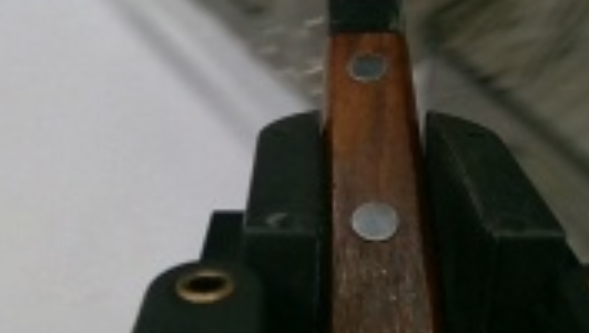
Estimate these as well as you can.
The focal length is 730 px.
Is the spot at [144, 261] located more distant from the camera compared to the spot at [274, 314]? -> Yes
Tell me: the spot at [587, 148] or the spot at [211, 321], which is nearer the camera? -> That's the spot at [211, 321].
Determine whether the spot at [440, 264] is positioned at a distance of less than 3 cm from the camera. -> No
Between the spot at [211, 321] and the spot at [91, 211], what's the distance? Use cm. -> They're about 20.6 cm apart.
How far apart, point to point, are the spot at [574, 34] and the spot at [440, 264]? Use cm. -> About 21.9 cm, straight-line.
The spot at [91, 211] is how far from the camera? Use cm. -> That's 26.1 cm.
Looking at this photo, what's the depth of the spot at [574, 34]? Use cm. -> It's 27.3 cm away.
